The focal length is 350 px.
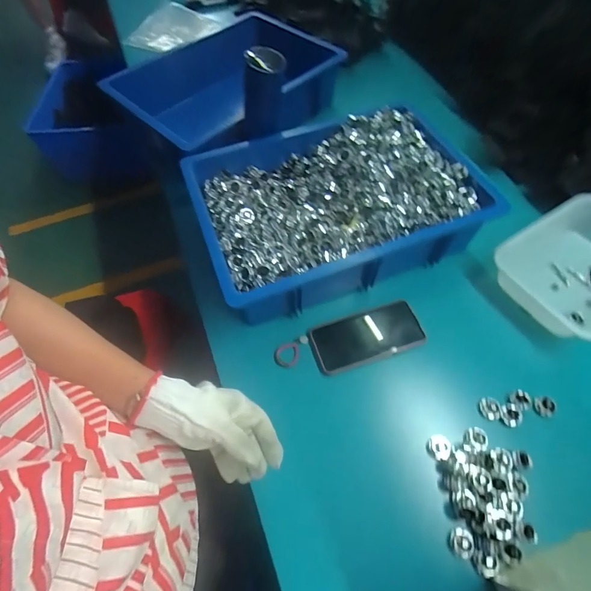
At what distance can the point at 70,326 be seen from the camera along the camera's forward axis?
14.08 inches

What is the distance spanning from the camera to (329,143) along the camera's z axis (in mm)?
683

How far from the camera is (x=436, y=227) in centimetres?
53.8

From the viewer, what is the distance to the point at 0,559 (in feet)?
0.575

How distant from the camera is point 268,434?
0.384 m

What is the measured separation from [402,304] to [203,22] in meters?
1.294

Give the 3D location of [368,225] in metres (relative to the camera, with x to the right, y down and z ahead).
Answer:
(0.129, -0.122, 0.609)

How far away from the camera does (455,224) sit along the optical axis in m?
0.553

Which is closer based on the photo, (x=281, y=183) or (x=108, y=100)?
(x=281, y=183)

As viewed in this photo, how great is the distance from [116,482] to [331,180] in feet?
1.827

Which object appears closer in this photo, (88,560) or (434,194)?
(88,560)

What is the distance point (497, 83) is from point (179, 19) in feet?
3.644

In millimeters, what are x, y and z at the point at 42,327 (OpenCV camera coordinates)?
(-251, 31, 342)

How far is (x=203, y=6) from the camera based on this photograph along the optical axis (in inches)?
54.94

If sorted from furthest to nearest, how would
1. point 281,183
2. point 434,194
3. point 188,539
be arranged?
point 281,183
point 434,194
point 188,539

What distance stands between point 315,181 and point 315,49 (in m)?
0.534

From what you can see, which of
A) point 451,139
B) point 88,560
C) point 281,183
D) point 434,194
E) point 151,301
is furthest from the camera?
point 451,139

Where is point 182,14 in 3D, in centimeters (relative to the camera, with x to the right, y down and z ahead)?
(-41.1, -101.6, 125.1)

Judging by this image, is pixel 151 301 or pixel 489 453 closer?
pixel 489 453

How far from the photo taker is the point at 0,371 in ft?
0.699

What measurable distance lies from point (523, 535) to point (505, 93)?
122.4cm

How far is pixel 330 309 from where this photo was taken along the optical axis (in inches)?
23.35

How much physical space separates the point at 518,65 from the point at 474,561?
1.250 m
